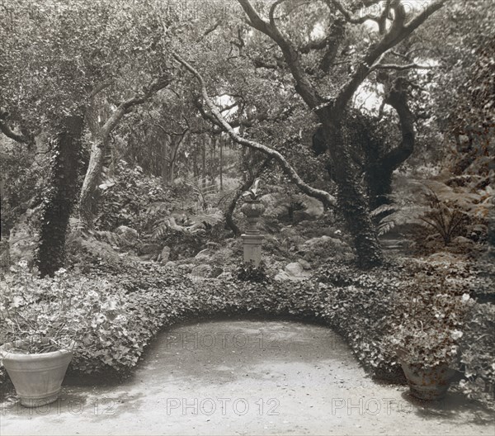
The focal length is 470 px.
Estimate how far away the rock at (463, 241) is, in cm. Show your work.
Endpoints: (452, 241), (473, 241)
Actual size ≈ 38.1 cm
Apparent size = 473 - 452 = 21 px
Depth = focal length · actual size / apparent size = 470 · 38.1 / 21 = 852.7 cm
